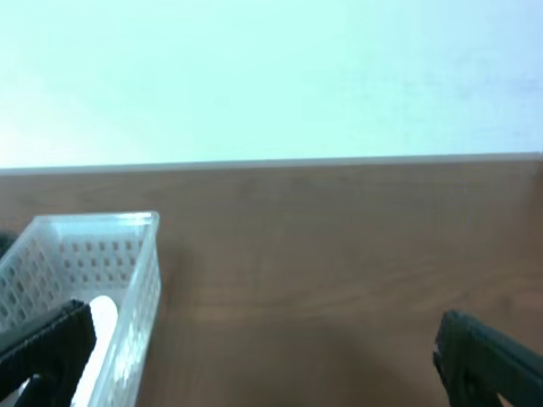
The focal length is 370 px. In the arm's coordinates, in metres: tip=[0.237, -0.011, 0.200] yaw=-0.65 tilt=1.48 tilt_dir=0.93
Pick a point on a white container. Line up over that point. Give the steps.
White container: pixel (80, 257)
Spot straight below the gripper: below the picture
Gap right in the picture ≈ -0.200 m
Gap up in the picture ≈ 0.231 m
Picture right, in the arm's axes = (cos(yaw), sin(yaw)) = (cos(-0.65), sin(-0.65)) = (0.796, -0.605)
Picture up, in the arm's axes = (-sin(yaw), cos(yaw)) = (0.605, 0.796)
Move = gap right · picture right + gap up · picture up = -0.200 · (0.796, -0.605) + 0.231 · (0.605, 0.796) = (-0.019, 0.305) m
New position = tip + move = (0.237, -0.011) + (-0.019, 0.305) = (0.218, 0.294) m
Length of the move = √((-0.019)² + 0.305²) = 0.306 m
Lined up before moving (within 0.02 m)? 0.306 ≥ 0.02, so no
